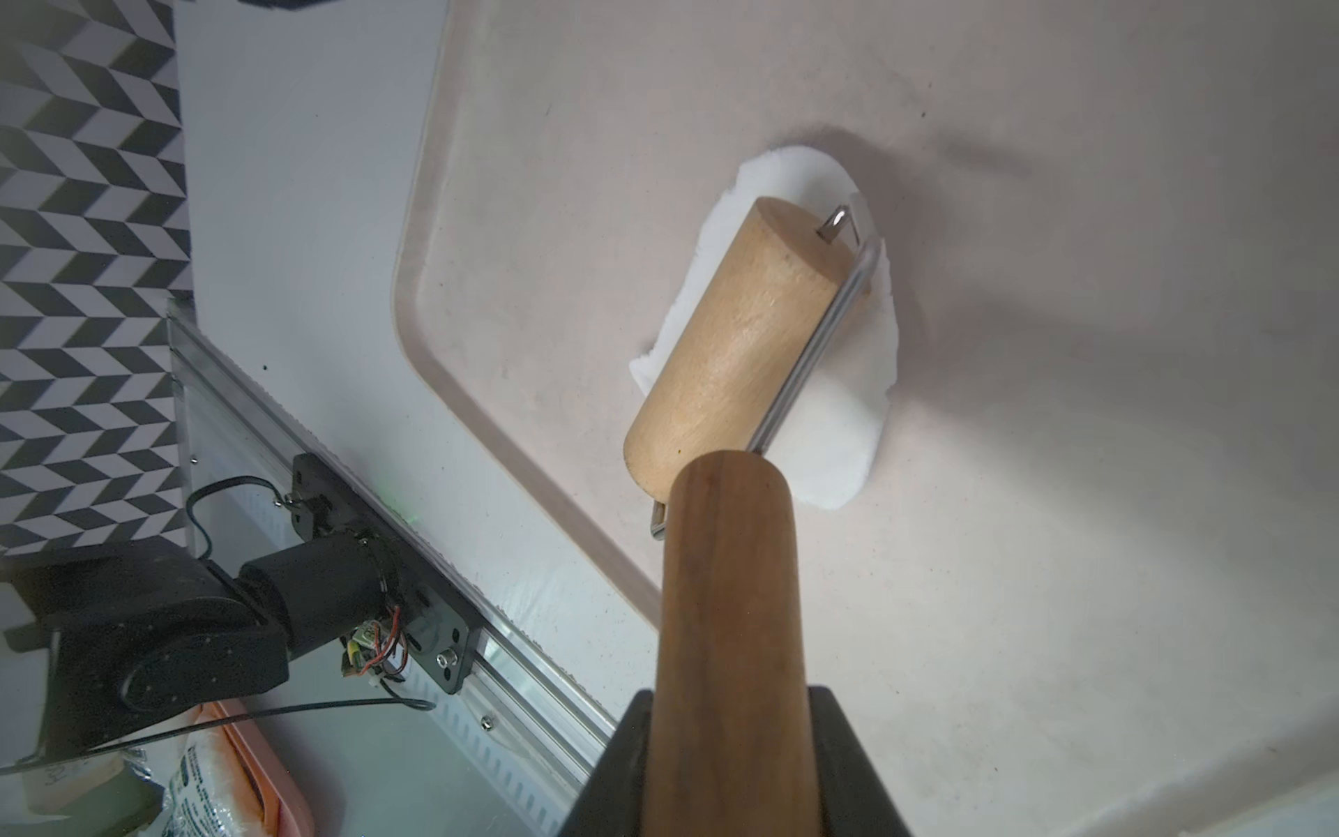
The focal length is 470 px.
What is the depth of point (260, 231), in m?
0.330
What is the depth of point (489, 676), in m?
0.312
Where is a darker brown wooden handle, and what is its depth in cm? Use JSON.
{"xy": [732, 774], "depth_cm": 6.3}
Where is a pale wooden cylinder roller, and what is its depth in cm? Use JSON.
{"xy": [778, 277], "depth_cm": 11.9}
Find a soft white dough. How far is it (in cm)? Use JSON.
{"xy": [825, 446], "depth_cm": 15.8}
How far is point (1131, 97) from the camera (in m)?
0.122
